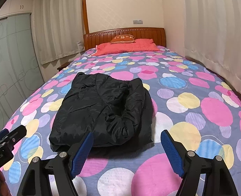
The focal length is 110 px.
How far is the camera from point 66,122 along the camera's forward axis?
221 mm

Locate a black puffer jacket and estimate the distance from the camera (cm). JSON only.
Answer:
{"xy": [105, 110], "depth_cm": 23.8}

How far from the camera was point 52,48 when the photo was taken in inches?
66.59

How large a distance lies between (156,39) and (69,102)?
1800mm

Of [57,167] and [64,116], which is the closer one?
[57,167]

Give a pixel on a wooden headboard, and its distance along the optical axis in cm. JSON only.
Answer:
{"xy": [124, 31], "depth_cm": 156.7}

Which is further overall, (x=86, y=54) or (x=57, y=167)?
(x=86, y=54)

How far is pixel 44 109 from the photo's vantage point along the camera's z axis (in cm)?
42.7

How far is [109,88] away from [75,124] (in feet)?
0.491

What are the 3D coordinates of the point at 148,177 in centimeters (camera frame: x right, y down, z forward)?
(5.7, 17.0, 17.8)

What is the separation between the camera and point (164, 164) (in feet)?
0.644

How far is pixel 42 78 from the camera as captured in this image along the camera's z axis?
211.9cm

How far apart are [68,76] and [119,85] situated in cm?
63.6

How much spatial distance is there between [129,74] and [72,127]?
509mm

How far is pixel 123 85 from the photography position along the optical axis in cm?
33.1

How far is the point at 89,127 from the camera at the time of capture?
198 mm

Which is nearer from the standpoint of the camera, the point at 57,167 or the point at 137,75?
the point at 57,167

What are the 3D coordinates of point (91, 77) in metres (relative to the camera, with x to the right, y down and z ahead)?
(-0.104, -0.073, 0.364)

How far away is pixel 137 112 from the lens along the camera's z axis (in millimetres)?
257
